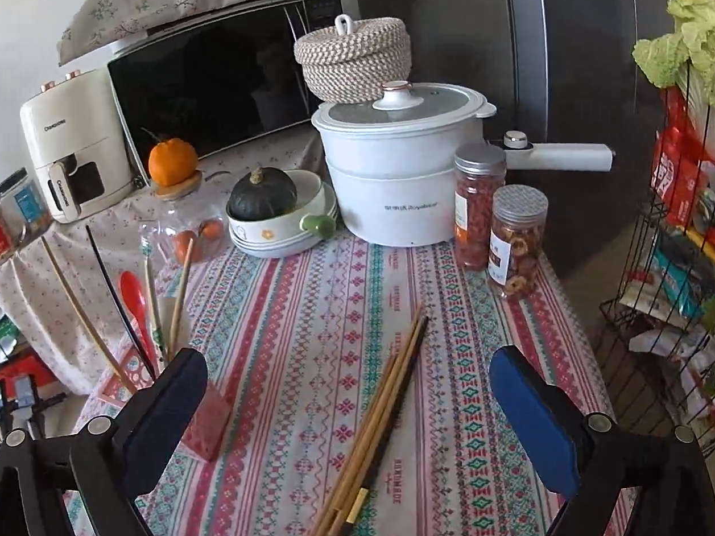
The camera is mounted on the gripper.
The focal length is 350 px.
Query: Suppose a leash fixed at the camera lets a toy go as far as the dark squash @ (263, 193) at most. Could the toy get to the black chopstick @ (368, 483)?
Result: Yes
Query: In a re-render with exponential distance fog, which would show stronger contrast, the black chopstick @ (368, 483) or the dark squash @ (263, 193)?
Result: The black chopstick
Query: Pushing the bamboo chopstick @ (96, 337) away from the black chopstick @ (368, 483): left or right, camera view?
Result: Left
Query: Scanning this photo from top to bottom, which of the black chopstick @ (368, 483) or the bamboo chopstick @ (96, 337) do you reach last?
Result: The black chopstick
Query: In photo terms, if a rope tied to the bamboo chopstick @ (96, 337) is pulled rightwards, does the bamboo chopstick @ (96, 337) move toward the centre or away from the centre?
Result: Toward the centre
